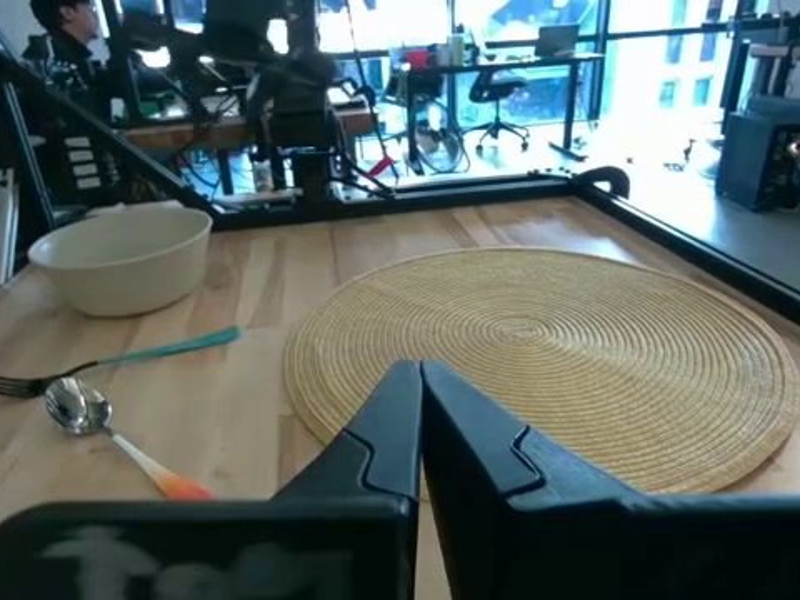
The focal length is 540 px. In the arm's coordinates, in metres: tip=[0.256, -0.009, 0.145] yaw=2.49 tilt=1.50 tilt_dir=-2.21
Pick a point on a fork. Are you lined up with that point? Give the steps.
Fork: pixel (7, 385)
Spot straight below the gripper: below the picture
Gap right in the picture ≈ -0.317 m
Gap up in the picture ≈ 0.257 m
Picture right, in the arm's axes = (cos(yaw), sin(yaw)) = (cos(2.49), sin(2.49)) = (-0.795, 0.606)
Picture up, in the arm's axes = (-sin(yaw), cos(yaw)) = (-0.606, -0.795)
Move = gap right × picture right + gap up × picture up = -0.317 × (-0.795, 0.606) + 0.257 × (-0.606, -0.795) = (0.096, -0.396) m
Goal = tip + move = (0.256, -0.009) + (0.096, -0.396) = (0.352, -0.405) m
Distance to move = √(0.096² + (-0.396)²) = 0.407 m
Lined up (within 0.02 m)? 0.407 ≥ 0.02, so no
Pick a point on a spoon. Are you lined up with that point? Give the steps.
Spoon: pixel (77, 405)
Spot straight below the gripper: below the picture
Gap right in the picture ≈ -0.231 m
Gap up in the picture ≈ 0.209 m
Picture right, in the arm's axes = (cos(yaw), sin(yaw)) = (cos(2.49), sin(2.49)) = (-0.795, 0.606)
Picture up, in the arm's axes = (-sin(yaw), cos(yaw)) = (-0.606, -0.795)
Move = gap right × picture right + gap up × picture up = -0.231 × (-0.795, 0.606) + 0.209 × (-0.606, -0.795) = (0.057, -0.306) m
Goal = tip + move = (0.256, -0.009) + (0.057, -0.306) = (0.313, -0.315) m
Distance to move = √(0.057² + (-0.306)²) = 0.311 m
Lined up (within 0.02 m)? 0.311 ≥ 0.02, so no
